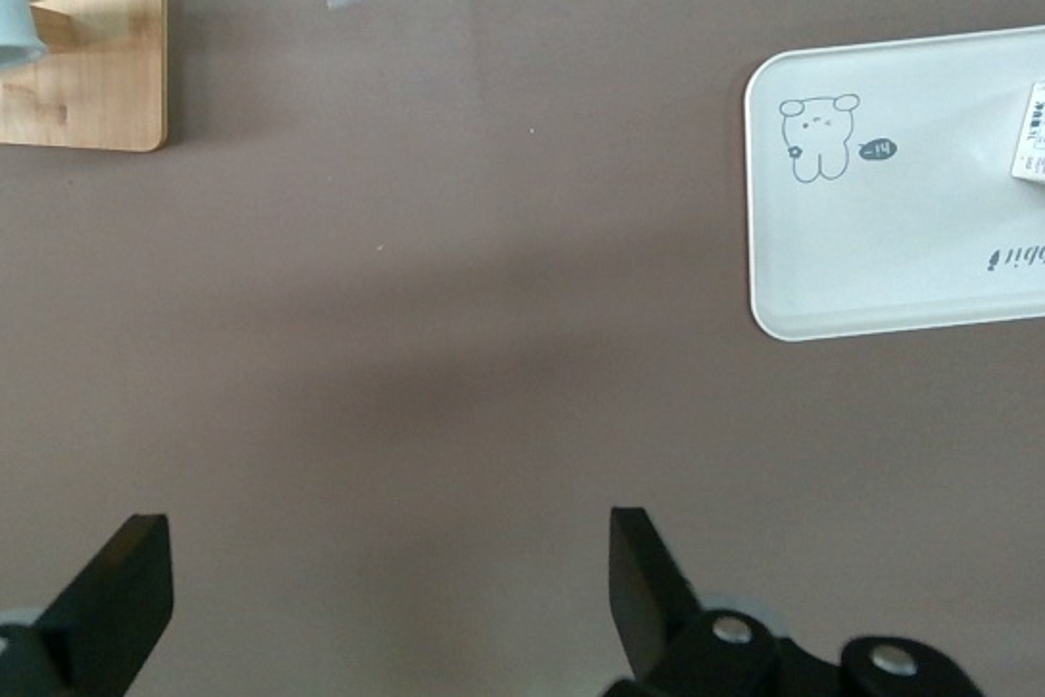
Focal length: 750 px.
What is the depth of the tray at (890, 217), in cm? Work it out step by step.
True size ≈ 21.8 cm
Edges: (888, 44), (916, 326)
Size in the image = √((916 - 888)² + (326 - 44)²) = 283 px
Distance from the camera = focal length × true size / size in the image = 750 × 21.8 / 283 = 57.8 cm
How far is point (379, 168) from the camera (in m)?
0.556
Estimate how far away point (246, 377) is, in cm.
58.4
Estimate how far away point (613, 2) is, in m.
0.536
